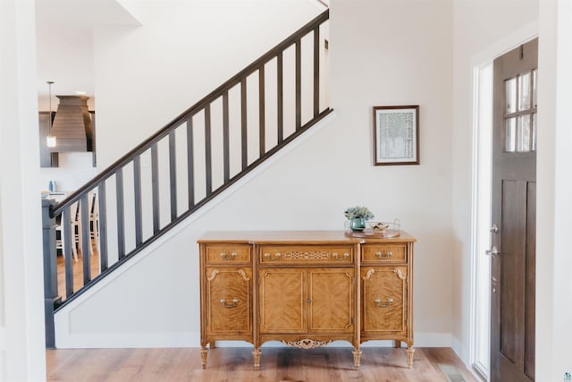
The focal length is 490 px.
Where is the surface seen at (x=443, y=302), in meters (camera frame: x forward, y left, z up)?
(3.98, -1.27, -0.90)

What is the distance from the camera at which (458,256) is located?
3.80 meters

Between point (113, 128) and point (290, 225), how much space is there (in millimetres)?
2157

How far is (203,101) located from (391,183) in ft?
5.32

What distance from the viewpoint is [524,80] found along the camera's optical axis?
2.72 meters

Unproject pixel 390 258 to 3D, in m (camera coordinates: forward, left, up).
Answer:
(3.52, -0.74, -0.48)

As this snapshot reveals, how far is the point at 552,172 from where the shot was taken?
4.60ft

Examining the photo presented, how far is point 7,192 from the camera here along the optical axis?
4.50 ft

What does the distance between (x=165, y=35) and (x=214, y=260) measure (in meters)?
2.53

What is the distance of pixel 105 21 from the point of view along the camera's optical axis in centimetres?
461

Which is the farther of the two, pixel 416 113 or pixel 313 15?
pixel 313 15

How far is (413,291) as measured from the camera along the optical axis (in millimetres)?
3754

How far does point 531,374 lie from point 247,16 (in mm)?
3917

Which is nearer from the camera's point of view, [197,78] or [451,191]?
[451,191]

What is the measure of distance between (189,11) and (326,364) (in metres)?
3.51

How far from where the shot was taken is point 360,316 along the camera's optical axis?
11.6 ft

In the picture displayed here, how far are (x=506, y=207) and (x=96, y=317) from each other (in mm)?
3158

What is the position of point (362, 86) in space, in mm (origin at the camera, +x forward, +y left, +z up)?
(3938, -609, 834)

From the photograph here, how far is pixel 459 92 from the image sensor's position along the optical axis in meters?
3.76

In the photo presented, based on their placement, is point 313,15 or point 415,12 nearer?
point 415,12

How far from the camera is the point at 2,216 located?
1.38m
